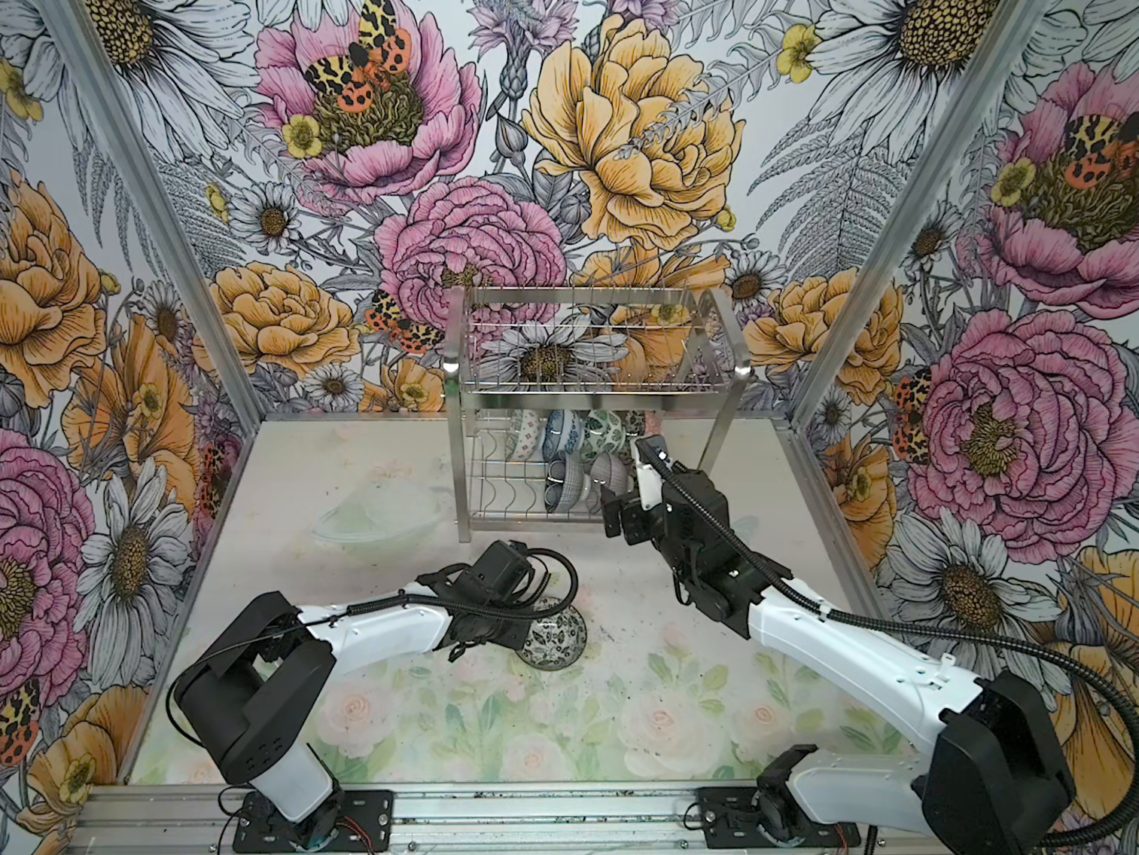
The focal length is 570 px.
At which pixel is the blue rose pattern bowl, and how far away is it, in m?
(552, 422), 1.144 m
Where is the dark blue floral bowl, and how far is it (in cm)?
(554, 469), 106.1 cm
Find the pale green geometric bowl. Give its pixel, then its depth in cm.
(525, 421), 104.0 cm
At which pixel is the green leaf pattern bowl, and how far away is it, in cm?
(607, 432), 104.3 cm
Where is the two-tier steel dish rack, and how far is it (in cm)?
(554, 386), 122.1 cm
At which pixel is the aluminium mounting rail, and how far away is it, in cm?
(104, 824), 76.0 cm
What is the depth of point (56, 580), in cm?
71.4
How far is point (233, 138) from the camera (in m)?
0.840
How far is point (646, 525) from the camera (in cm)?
72.7
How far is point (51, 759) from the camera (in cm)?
70.4
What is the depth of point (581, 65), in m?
0.786
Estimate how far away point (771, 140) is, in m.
0.862
